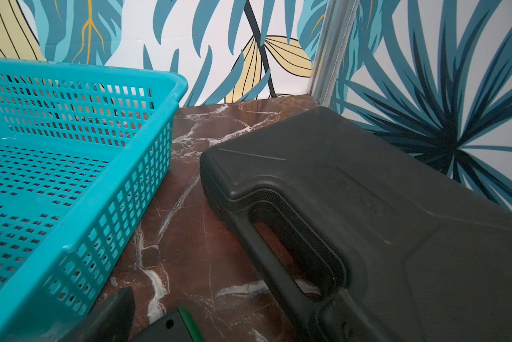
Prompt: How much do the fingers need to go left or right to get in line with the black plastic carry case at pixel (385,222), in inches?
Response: 4.5 in to the right, more or less.

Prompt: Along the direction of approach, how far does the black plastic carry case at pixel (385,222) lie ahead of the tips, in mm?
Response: Close to 63 mm.

